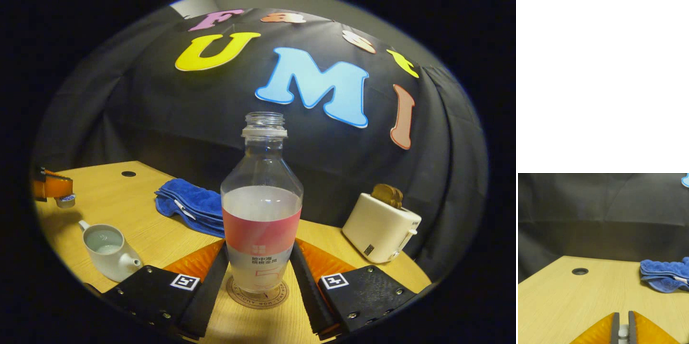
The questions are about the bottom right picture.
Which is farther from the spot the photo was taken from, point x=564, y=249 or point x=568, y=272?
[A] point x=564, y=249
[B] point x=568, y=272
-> A
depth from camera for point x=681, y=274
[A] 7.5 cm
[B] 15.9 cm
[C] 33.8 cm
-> C
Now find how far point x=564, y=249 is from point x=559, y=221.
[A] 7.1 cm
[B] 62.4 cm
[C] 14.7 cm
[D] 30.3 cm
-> C
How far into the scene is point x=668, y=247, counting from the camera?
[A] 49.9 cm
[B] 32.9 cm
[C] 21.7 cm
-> A
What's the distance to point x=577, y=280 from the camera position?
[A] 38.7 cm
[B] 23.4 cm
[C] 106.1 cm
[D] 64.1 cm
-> A
